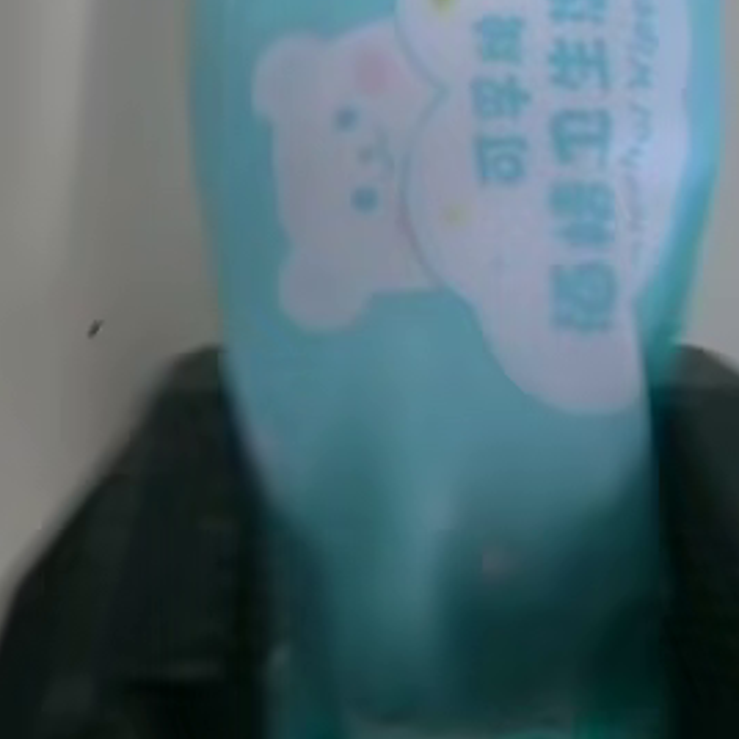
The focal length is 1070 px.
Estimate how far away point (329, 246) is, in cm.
7.5
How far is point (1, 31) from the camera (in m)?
0.112
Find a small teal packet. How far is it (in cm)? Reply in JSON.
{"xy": [456, 114], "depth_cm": 7.6}
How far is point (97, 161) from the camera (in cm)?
11.1
